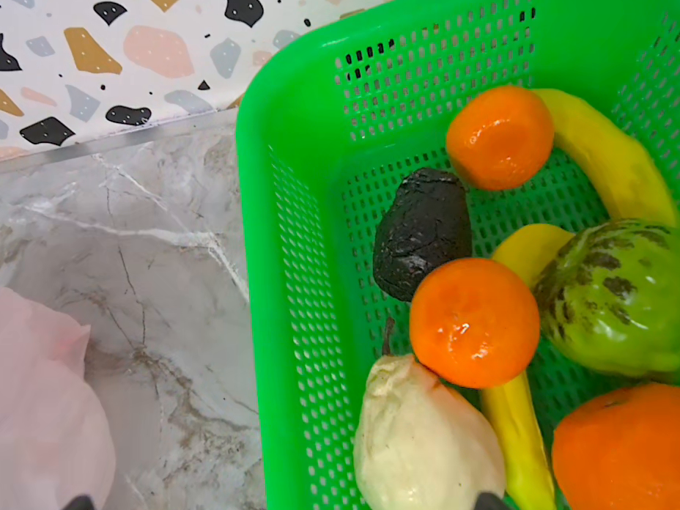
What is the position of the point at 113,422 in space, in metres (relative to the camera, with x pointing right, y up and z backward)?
(-0.166, -0.113, -0.344)

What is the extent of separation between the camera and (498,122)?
306mm

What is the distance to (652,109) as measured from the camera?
1.020 ft

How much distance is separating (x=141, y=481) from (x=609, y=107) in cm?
38.8

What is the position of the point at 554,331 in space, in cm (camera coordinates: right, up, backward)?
(10.5, -3.5, -26.3)

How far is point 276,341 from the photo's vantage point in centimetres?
24.1

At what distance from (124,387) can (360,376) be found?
0.584 feet

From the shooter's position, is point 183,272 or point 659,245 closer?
point 659,245

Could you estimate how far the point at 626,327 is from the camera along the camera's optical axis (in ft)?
0.765

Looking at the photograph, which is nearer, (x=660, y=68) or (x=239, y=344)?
(x=660, y=68)

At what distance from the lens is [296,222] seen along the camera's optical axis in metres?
0.310

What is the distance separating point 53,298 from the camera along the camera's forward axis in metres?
0.400

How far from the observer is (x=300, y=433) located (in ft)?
0.745

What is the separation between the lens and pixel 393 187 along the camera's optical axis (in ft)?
1.207

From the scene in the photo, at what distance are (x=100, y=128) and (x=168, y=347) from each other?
262mm

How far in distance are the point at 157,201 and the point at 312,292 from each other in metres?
0.201

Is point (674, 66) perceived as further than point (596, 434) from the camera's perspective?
Yes

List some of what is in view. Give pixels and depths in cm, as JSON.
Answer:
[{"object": "banana", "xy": [610, 163], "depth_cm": 31.1}, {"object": "cream fruit", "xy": [422, 449], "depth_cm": 23.1}, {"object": "avocado", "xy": [422, 229], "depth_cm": 28.7}, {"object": "green fruit", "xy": [634, 300], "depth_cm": 23.1}]
